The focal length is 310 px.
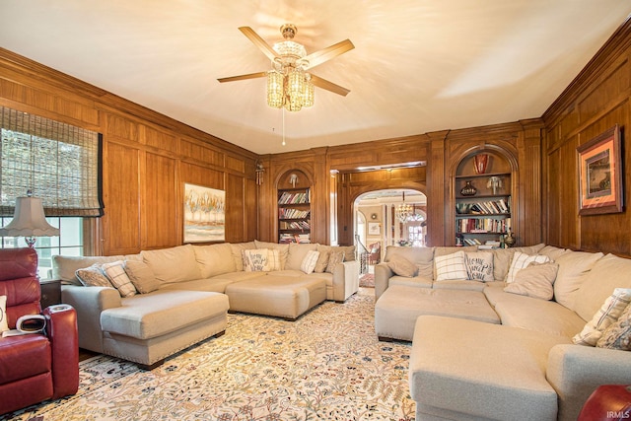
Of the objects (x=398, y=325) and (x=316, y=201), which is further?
(x=316, y=201)

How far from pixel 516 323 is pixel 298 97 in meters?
2.49

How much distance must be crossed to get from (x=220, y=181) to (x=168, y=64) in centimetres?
266

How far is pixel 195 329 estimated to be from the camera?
2.93 m

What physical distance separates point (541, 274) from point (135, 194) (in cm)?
468

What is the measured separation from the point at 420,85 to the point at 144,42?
2670 millimetres

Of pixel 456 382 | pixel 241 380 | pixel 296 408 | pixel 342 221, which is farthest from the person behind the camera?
pixel 342 221

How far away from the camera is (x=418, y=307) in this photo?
9.71 ft

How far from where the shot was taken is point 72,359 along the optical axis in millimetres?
2094

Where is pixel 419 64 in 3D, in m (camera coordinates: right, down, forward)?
(0.98, -1.37, 2.87)

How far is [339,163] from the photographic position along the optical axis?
19.0 ft

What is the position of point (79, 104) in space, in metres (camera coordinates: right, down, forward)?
(-2.52, -1.13, 3.26)

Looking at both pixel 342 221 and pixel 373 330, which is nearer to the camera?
pixel 373 330

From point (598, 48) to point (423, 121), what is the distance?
2044mm

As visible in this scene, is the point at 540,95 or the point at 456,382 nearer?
the point at 456,382

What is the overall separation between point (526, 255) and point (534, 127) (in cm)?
202

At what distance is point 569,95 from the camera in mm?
3443

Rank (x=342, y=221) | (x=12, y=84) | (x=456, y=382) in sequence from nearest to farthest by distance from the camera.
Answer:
1. (x=456, y=382)
2. (x=12, y=84)
3. (x=342, y=221)

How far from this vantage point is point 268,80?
2.53m

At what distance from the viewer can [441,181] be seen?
16.3 feet

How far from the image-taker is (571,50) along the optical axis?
2.66 metres

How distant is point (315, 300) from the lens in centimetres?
424

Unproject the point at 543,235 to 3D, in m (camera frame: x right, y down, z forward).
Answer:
(3.28, 0.35, 4.40)
